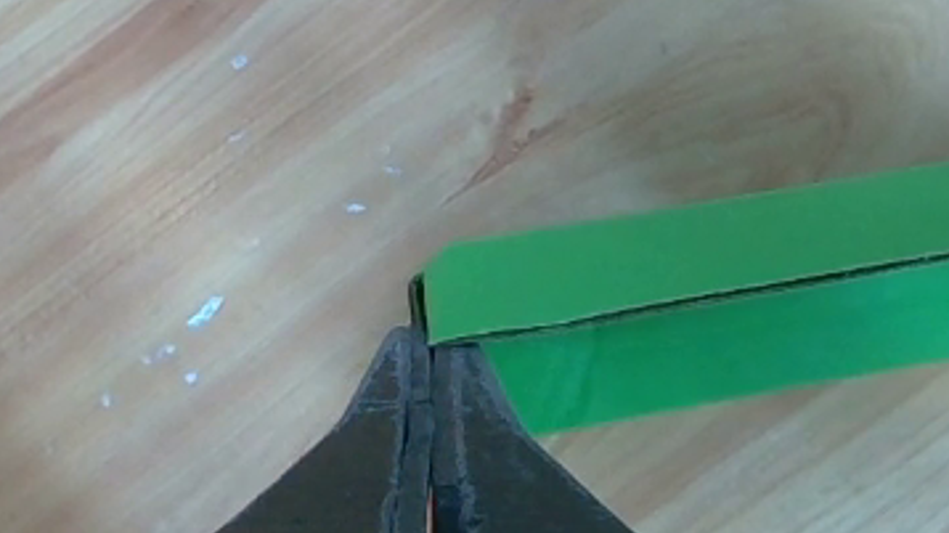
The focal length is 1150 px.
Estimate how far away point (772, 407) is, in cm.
23.5
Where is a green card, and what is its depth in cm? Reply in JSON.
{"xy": [846, 277], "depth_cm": 13.3}
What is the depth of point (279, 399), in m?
0.24
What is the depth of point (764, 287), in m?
0.13
